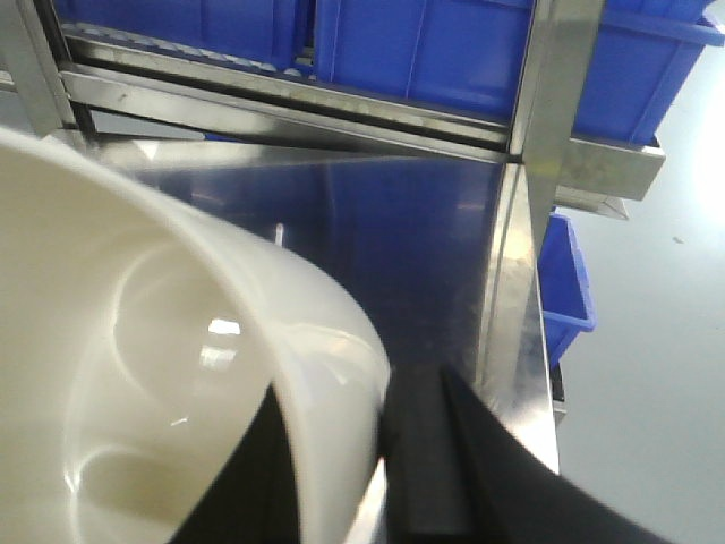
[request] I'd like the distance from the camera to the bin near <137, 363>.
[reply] approximately 16.2 cm
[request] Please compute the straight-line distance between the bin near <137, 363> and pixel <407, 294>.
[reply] approximately 33.8 cm
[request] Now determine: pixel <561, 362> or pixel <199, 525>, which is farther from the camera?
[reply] pixel <561, 362>
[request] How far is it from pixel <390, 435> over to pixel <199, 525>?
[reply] approximately 3.6 cm
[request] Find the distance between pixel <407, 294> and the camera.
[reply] approximately 48.4 cm
